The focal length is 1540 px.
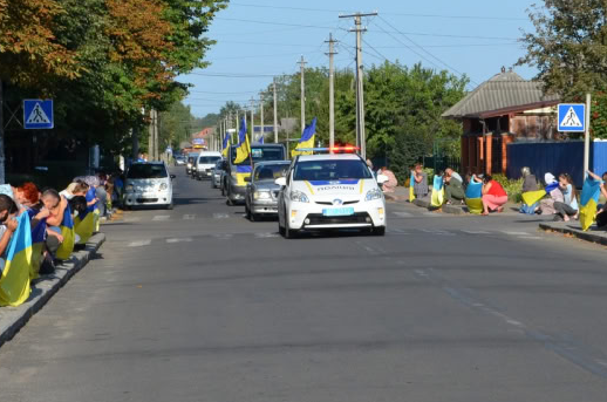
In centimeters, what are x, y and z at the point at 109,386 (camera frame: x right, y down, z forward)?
(-153, 146, 1214)

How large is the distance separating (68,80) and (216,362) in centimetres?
3118

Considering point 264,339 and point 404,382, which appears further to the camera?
point 264,339

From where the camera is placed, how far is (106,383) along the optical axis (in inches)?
484

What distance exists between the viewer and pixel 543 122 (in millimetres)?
73440

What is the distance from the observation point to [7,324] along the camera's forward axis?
52.5 ft

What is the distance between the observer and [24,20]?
3404 cm

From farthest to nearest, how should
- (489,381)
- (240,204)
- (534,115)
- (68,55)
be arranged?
(534,115) → (240,204) → (68,55) → (489,381)

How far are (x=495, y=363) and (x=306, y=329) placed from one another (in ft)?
10.5

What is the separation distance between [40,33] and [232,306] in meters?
17.6

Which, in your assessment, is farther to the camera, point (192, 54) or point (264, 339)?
point (192, 54)

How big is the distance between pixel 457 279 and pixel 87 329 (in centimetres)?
603

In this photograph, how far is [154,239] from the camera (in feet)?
112

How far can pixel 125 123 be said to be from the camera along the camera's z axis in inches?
2314

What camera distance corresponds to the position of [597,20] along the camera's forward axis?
58.3 meters

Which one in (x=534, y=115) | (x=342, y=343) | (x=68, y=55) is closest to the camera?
(x=342, y=343)

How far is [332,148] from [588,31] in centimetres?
1361

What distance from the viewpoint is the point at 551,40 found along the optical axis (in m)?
58.7

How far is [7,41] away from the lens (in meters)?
31.9

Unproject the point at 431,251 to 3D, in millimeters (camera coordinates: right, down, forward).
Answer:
(2215, 872, 26616)

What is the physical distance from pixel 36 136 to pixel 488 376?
134 ft

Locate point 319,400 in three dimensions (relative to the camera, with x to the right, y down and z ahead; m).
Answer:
(0.11, 1.41, 10.86)
